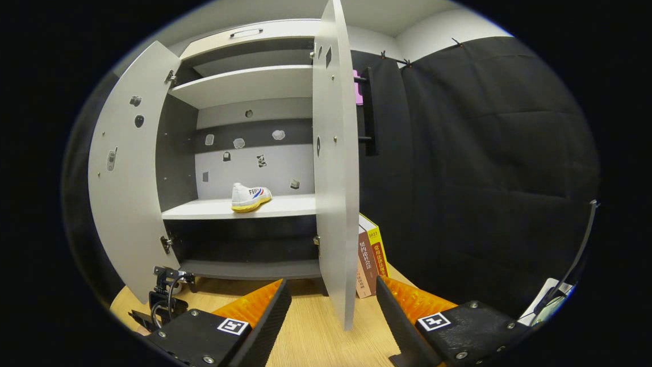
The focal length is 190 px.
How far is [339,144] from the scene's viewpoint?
0.200m

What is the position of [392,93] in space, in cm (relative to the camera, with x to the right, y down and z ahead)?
(42.6, -67.9, 100.1)

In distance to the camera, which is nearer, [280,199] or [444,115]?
[280,199]

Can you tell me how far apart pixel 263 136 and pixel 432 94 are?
100.2 cm

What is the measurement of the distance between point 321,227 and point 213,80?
58.7cm

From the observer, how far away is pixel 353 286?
0.200 metres

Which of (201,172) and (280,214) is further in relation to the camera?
(201,172)

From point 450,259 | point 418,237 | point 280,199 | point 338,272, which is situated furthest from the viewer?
point 418,237

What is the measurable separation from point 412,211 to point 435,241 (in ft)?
0.898

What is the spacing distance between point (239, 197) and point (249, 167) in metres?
0.304

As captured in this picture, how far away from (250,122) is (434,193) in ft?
3.279

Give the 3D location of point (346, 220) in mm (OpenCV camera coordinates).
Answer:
(21, 44, 187)

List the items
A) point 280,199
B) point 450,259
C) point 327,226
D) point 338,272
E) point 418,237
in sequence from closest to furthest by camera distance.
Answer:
point 338,272
point 327,226
point 280,199
point 450,259
point 418,237

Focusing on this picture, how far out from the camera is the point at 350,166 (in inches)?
7.17

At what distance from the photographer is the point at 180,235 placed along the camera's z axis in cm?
43.4

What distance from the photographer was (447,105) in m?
0.768

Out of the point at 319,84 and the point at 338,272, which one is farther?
the point at 319,84

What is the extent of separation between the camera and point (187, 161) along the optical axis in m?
0.538

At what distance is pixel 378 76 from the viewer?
0.987m

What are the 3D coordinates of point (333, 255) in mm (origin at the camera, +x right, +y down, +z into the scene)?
(11, 128, 265)

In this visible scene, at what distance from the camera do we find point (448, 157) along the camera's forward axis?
807mm

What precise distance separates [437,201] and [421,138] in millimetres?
436

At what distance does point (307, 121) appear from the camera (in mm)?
678
